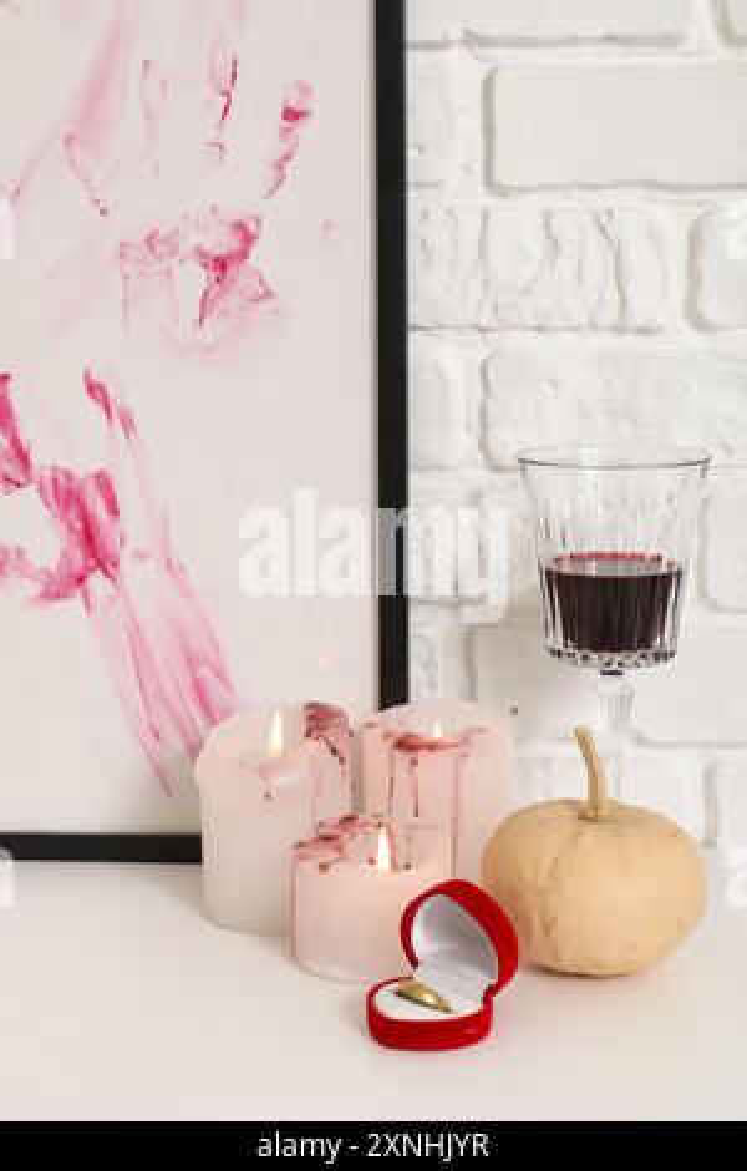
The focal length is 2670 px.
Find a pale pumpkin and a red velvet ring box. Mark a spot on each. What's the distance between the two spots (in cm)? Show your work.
Pale pumpkin: at (596, 880), depth ≈ 110.5 cm
Red velvet ring box: at (449, 967), depth ≈ 109.8 cm
Gap across the image ≈ 7.0 cm
Depth gap = 110.5 − 109.8 = 0.7 cm
Straight-line distance = √(gap across the image² + depth gap²) = √(7.0² + 0.7²) = 7.0 cm
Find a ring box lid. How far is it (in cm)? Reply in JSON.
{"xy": [461, 938], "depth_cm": 110.5}
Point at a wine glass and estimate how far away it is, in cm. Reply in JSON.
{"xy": [613, 561], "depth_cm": 120.7}
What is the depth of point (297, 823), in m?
1.19
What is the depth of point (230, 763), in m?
1.20
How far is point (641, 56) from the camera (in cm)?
123.9
